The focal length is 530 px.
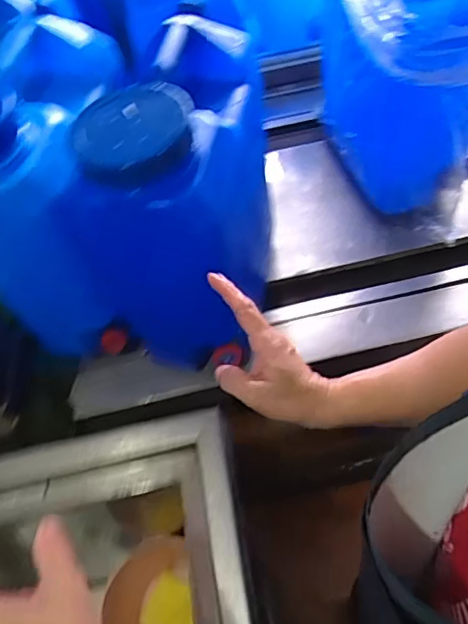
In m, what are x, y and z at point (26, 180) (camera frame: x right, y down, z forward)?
(-0.207, -0.132, 0.538)

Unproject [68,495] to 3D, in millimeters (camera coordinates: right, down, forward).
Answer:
(-160, 177, 538)

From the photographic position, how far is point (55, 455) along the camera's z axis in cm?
53.0

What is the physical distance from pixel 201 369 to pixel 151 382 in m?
0.08

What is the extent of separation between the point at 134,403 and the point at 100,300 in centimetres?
20.7

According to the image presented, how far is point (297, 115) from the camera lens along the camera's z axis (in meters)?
1.16

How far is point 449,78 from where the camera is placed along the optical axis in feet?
2.34

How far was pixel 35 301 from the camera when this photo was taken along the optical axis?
2.373 feet

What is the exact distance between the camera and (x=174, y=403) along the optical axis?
0.84 m

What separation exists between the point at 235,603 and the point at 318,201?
717mm

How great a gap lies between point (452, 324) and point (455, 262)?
4.77 inches

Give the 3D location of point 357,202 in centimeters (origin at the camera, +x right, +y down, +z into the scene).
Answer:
(23.1, -20.5, 97.5)

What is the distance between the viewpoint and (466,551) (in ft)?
0.87

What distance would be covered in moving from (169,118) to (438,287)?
1.801ft

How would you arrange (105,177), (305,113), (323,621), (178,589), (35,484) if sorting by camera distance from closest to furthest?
(105,177) < (35,484) < (178,589) < (305,113) < (323,621)

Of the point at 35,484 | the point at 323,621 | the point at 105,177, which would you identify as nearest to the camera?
the point at 105,177

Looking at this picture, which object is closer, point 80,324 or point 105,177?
point 105,177

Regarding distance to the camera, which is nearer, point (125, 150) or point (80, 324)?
point (125, 150)

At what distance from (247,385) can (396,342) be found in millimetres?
430

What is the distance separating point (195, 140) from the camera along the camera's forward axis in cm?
54.2

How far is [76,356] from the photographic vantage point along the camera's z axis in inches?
33.00

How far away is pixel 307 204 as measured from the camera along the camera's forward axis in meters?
0.99

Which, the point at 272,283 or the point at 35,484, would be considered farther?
the point at 272,283
